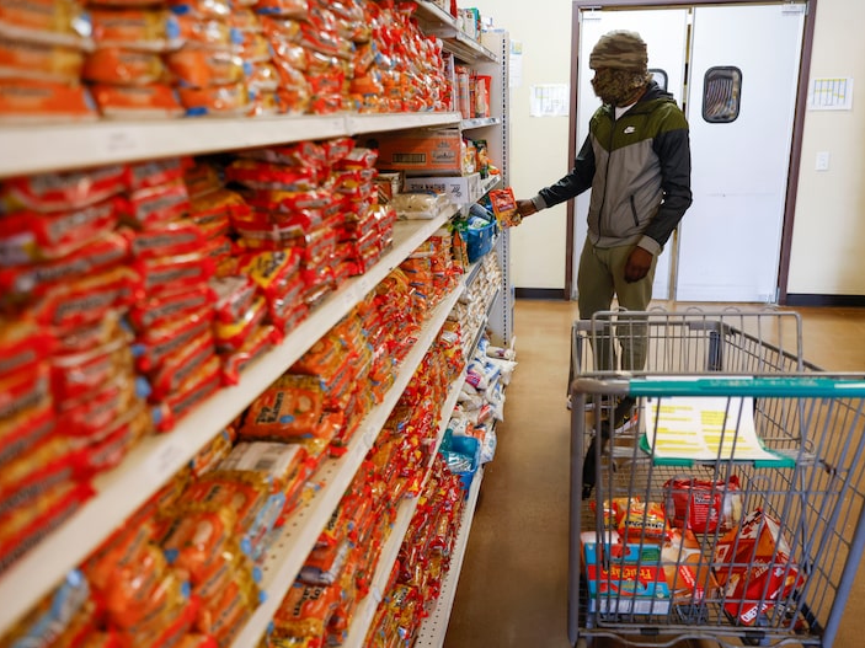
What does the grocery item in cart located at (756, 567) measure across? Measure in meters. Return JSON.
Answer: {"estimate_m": 0.18}
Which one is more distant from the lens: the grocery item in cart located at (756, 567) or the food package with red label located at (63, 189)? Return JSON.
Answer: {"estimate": "grocery item in cart"}
